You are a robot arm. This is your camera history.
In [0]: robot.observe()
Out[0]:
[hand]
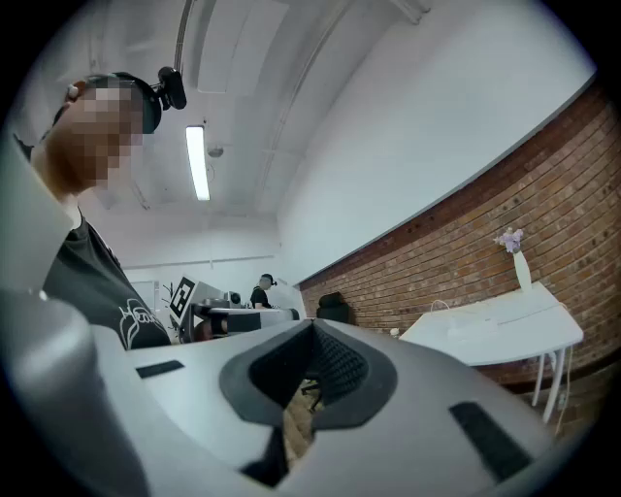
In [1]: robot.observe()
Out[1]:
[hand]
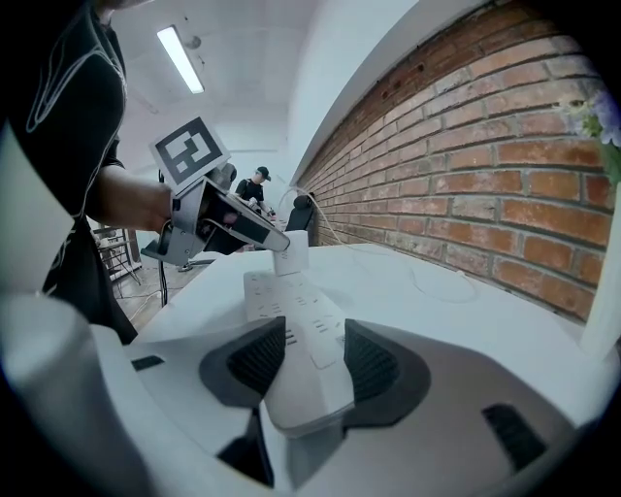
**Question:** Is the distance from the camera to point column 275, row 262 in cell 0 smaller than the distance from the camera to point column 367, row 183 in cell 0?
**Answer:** no

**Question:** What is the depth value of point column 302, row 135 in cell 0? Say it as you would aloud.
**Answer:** one hundred seventy-five centimetres

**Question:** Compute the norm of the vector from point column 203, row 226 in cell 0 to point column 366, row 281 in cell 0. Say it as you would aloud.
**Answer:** three hundred ten centimetres

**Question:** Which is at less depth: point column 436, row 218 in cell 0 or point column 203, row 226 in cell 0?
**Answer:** point column 436, row 218 in cell 0

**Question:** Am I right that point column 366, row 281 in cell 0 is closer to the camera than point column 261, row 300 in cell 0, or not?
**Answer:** yes

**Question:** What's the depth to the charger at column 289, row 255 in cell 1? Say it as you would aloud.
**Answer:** twenty-two centimetres

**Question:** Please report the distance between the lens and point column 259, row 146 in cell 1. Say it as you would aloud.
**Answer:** two hundred thirty-two centimetres

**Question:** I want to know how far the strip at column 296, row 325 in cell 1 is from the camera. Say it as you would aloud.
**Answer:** thirteen centimetres

